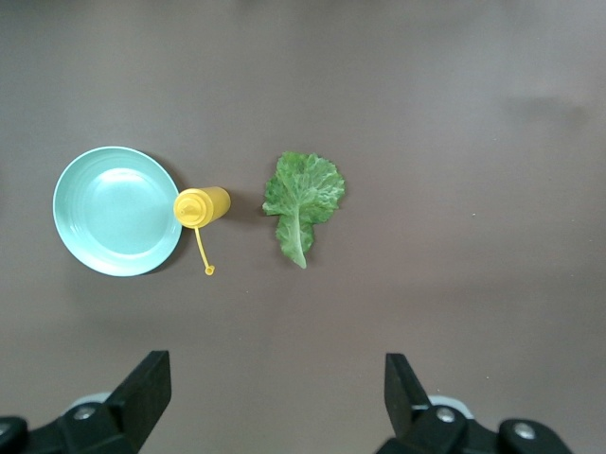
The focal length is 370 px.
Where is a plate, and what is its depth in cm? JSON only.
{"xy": [116, 222], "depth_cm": 57.4}
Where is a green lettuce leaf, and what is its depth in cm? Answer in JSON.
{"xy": [306, 188], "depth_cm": 55.2}
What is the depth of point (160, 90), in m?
0.549
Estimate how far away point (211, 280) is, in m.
0.595
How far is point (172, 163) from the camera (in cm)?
56.6
